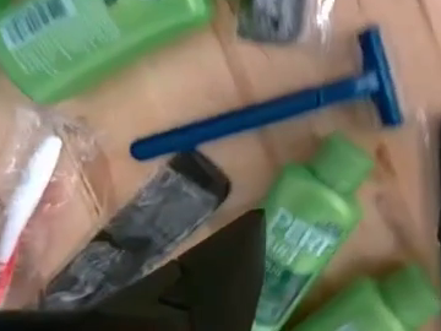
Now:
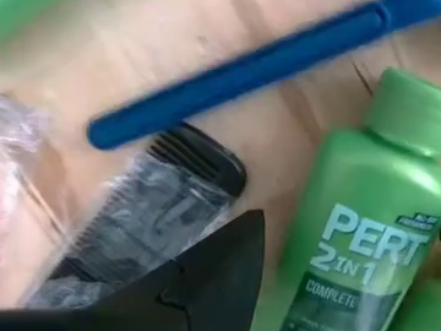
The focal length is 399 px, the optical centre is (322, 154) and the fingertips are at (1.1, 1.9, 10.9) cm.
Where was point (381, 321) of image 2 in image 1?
[297, 291]
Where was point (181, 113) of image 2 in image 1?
[193, 141]
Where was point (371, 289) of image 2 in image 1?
[292, 268]
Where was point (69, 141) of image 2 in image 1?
[116, 152]
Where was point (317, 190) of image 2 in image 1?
[272, 201]
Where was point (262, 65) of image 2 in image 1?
[246, 118]
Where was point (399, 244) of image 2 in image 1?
[315, 241]
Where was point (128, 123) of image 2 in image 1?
[157, 144]
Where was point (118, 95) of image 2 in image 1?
[153, 126]
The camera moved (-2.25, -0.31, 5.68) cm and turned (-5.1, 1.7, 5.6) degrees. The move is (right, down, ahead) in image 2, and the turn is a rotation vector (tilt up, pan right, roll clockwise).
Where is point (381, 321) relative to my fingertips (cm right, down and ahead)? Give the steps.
Same point in image 1: (297, 291)
Lens distortion: small
With the camera's turn undone = (297, 291) rotated by (5.1, -1.7, -5.6) degrees = (297, 255)
Shift in x = 297 - 381 = -84 px
Pixels from centre = 297 - 322 = -25 px
Depth = (focal length * move right - pixels from centre * move ahead) / shift = (399 * (-2.25) - (-25) * 5.68) / (-84) = (-897.75 - (-142)) / (-84) = -755.75 / (-84) = 9.0 cm
Right of the camera = (x - centre x) * depth / focal length = (381 - 322) * 9.0 / 399 = 1.3 cm
Down from the camera = (y - centre y) * depth / focal length = (321 - 154) * 9.0 / 399 = 3.8 cm
Offset = (right, down, depth) - fingertips = (1.3, 3.8, 9.0) - (1.1, 1.9, 10.9) = (0.2, 1.9, -1.9) cm
Between the fingers? maybe
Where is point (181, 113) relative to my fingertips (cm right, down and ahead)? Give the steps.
Same point in image 1: (193, 141)
Lens distortion: small
With the camera's turn undone = (193, 141) rotated by (5.1, -1.7, -5.6) degrees = (177, 118)
Shift in y = 118 - 113 = 5 px, too small to triangulate
Estimated depth ≈ 10.2 cm
Right of the camera = (x - centre x) * depth / focal length = (181 - 322) * 10.2 / 399 = -3.6 cm
Down from the camera = (y - centre y) * depth / focal length = (113 - 154) * 10.2 / 399 = -1.0 cm
Offset = (right, down, depth) - fingertips = (-3.6, -1.0, 10.2) - (1.1, 1.9, 10.9) = (-4.7, -2.9, -0.7) cm
Between the fingers? no
